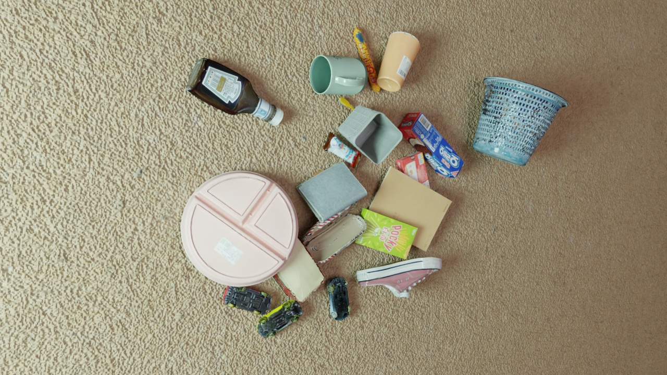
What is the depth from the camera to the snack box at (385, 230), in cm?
117.1
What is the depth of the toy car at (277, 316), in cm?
104.2
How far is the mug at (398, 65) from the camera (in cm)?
112.0
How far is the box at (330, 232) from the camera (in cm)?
107.8
